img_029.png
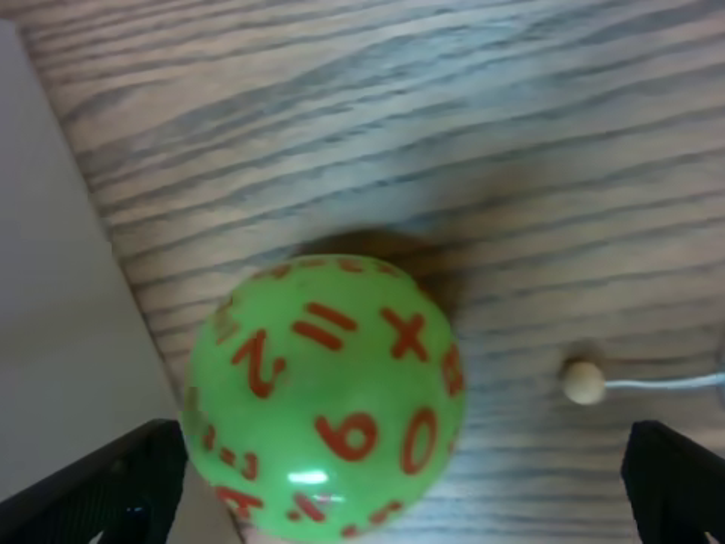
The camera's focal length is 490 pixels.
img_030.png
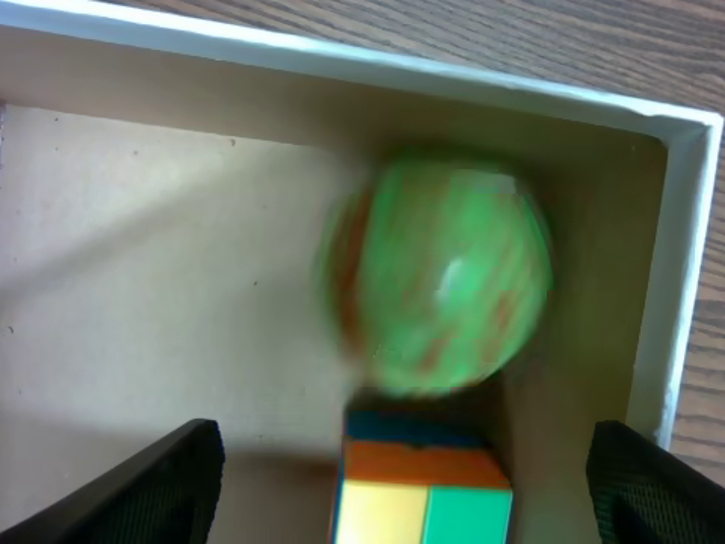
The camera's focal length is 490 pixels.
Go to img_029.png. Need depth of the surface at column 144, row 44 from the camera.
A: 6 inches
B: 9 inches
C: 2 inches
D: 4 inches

A

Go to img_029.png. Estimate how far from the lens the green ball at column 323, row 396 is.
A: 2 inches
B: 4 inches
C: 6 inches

B

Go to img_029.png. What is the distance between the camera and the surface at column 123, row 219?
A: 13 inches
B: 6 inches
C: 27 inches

B

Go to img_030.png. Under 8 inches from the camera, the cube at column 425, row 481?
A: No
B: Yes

B

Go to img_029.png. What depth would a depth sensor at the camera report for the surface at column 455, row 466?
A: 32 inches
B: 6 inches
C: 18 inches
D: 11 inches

B

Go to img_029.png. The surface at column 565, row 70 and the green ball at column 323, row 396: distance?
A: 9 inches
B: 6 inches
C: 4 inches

C

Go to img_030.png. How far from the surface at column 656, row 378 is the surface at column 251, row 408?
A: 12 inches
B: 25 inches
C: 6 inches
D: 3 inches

C

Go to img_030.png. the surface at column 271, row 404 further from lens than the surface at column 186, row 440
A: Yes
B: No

A

